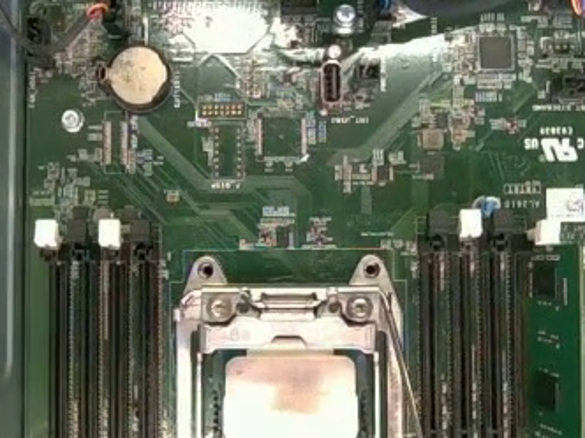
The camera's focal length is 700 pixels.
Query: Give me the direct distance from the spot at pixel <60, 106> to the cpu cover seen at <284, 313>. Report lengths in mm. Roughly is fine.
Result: 105
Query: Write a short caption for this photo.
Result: Green computer motherboard seen from above
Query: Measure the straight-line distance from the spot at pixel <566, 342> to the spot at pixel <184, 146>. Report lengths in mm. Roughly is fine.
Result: 136
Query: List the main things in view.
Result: Circuit board, processor in its socket, memory slots, coin battery, chips, screws, cables
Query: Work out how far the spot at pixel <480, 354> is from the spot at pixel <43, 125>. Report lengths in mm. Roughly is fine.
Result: 167
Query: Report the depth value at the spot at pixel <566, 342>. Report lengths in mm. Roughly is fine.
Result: 210
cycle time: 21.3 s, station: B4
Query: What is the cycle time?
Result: 21.3 s
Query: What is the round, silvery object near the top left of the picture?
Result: A coin cell battery
